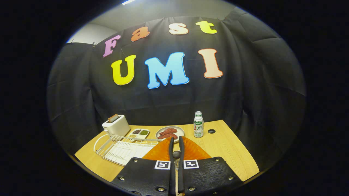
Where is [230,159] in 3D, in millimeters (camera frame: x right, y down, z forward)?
(251, 309, 271)

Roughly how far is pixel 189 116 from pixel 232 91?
44.4 centimetres

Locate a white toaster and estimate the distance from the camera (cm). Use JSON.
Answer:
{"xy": [116, 125], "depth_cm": 51.4}

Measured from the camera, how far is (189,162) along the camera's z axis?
0.065 metres

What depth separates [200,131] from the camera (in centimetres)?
49.2

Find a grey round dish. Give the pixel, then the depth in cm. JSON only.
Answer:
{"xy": [161, 134], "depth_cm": 56.8}

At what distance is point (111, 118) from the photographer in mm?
532

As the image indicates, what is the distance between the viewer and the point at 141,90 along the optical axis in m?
0.703

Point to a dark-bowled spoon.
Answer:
[176,154]

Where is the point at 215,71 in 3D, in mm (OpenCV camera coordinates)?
(304, -278, 618)

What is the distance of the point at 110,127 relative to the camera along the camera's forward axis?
0.449 meters

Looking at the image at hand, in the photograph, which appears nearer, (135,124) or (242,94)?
(242,94)

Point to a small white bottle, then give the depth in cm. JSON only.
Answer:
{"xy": [198, 124], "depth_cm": 47.8}

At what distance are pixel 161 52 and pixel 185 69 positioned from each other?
26.4 cm

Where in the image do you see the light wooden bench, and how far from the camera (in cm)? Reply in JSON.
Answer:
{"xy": [232, 152], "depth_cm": 31.3}

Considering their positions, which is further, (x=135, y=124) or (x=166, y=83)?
(x=135, y=124)

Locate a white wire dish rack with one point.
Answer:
(122, 148)

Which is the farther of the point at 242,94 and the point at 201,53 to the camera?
the point at 242,94

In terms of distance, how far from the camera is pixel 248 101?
1.926 feet

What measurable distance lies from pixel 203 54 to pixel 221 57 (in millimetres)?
152

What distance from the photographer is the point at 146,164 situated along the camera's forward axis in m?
0.059

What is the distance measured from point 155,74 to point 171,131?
0.511 metres

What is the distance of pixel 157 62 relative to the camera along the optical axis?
63.9 cm
